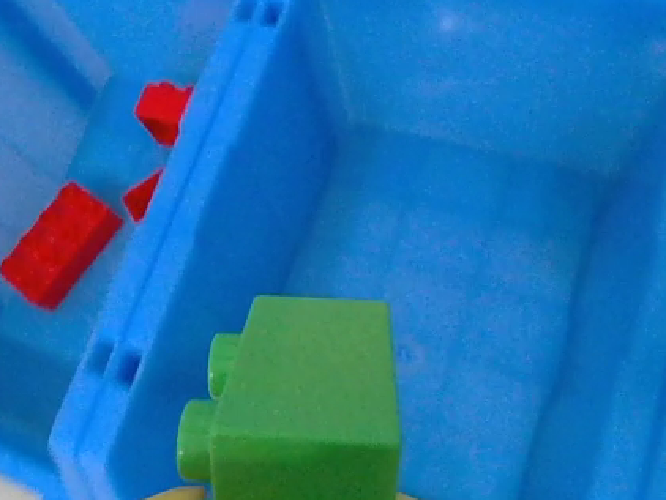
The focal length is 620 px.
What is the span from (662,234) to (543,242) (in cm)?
11.5

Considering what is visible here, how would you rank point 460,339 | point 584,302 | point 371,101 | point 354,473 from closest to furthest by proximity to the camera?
point 354,473
point 584,302
point 460,339
point 371,101

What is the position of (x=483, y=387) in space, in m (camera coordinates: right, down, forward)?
(0.066, 0.061, 0.277)

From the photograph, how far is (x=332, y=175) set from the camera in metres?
0.322

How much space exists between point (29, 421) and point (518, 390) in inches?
9.51

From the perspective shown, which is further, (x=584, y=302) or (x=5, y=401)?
(x=5, y=401)

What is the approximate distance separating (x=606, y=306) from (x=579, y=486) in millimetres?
67

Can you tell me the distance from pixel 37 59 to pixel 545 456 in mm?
301

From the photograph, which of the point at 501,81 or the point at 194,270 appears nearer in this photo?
the point at 194,270

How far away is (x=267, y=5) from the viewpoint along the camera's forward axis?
230mm

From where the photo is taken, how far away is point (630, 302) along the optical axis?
183mm

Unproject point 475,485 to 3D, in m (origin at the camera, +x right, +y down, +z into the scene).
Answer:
(0.060, 0.100, 0.264)

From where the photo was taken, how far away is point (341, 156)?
0.324 meters

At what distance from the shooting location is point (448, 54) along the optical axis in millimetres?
258

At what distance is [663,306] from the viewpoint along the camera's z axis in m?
0.173

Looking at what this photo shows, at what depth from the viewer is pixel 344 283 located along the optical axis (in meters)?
0.302

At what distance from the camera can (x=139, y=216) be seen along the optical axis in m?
0.309

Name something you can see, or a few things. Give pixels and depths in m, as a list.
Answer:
- green lego [303,481]: 0.064 m
